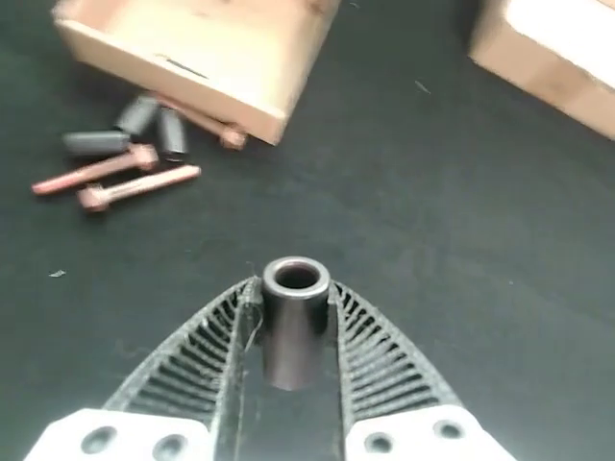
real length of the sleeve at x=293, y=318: 4.2 cm
